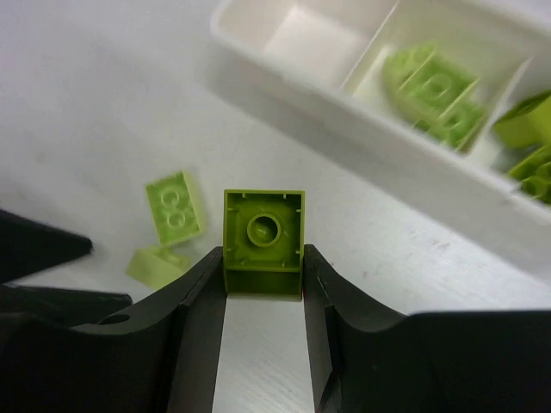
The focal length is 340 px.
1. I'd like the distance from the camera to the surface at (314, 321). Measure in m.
Maybe 0.098m.
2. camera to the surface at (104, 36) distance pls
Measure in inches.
I'd say 11.6in.
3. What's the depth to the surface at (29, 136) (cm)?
28.7cm, roughly.
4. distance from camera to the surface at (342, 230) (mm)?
239mm from the camera.
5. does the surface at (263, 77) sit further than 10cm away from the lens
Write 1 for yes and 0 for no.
1
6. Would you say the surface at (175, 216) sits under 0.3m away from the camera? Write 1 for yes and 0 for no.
1
